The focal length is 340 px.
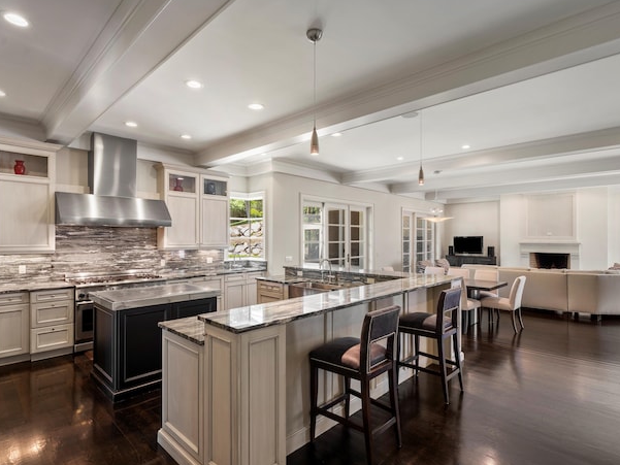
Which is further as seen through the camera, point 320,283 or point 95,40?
point 320,283

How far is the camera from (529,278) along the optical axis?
6855 millimetres

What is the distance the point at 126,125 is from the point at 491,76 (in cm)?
419

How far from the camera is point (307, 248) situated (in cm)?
714

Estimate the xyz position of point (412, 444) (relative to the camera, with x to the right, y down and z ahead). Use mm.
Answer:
(728, 1520, 2450)

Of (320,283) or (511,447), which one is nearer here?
(511,447)

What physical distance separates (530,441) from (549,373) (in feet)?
5.23

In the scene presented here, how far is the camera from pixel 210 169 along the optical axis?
20.0 feet

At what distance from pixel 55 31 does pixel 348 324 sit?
315 centimetres

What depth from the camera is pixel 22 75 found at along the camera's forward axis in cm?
311

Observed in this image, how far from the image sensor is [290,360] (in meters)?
2.39

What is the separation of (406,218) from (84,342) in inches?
331

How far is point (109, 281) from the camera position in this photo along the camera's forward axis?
182 inches

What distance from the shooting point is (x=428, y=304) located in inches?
157

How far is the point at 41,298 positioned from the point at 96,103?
2.51 metres

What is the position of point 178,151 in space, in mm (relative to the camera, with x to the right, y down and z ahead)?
(-2188, -1356, 5681)

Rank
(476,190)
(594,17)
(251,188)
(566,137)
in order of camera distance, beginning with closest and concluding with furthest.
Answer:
(594,17) → (566,137) → (251,188) → (476,190)

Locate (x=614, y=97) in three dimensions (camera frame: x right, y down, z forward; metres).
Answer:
(3.20, -1.42, 3.70)

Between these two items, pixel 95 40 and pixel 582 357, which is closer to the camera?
pixel 95 40

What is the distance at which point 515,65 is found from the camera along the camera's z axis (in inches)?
102

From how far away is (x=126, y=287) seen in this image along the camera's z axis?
4.64 metres

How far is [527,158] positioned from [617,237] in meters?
6.41

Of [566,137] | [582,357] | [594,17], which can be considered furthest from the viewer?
[566,137]
